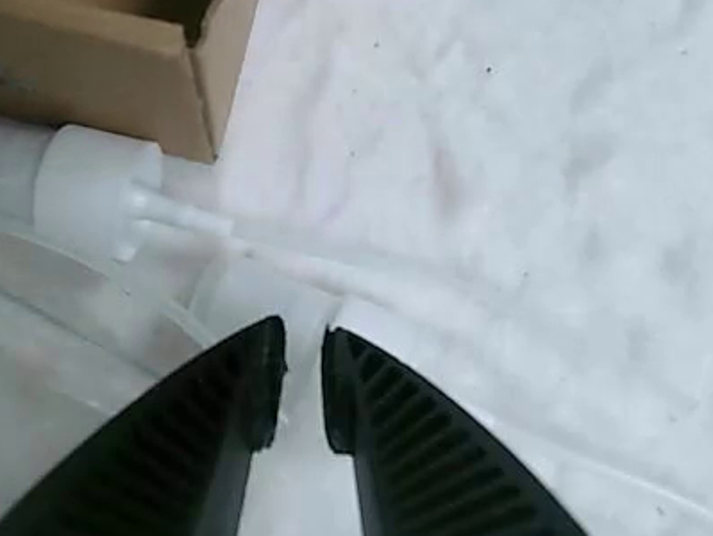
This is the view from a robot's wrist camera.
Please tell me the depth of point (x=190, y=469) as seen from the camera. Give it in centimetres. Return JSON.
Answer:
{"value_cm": 10.4}
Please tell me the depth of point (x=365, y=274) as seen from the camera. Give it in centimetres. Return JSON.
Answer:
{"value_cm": 17.0}
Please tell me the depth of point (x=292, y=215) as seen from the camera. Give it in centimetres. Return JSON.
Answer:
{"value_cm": 17.2}
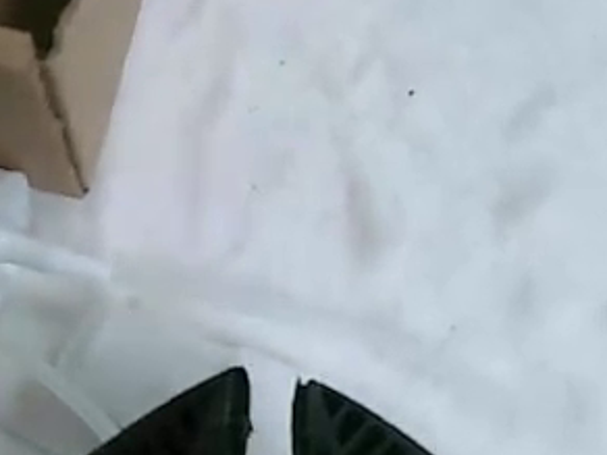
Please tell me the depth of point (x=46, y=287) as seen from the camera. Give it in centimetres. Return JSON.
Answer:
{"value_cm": 16.8}
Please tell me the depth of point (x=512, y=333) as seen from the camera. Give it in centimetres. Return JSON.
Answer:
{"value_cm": 17.3}
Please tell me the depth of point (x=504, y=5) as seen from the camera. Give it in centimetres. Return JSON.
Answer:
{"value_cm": 19.7}
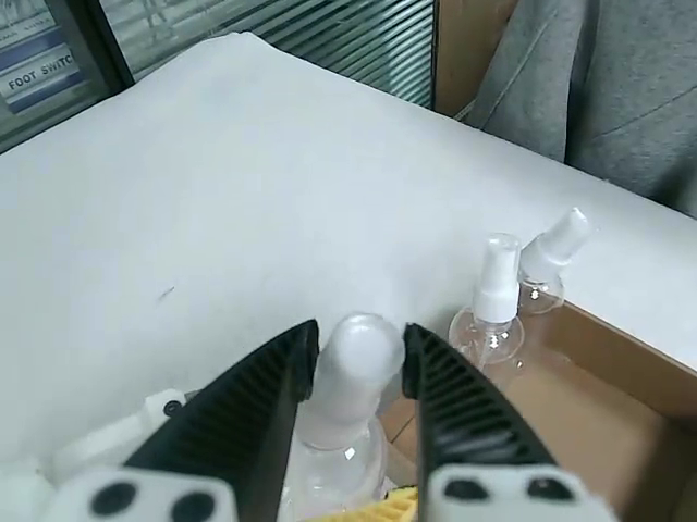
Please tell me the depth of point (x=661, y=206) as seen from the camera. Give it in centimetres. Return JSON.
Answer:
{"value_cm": 42.7}
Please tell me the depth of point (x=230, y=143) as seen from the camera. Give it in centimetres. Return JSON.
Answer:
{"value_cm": 51.9}
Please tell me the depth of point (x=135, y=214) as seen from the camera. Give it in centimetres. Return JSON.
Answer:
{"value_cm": 46.3}
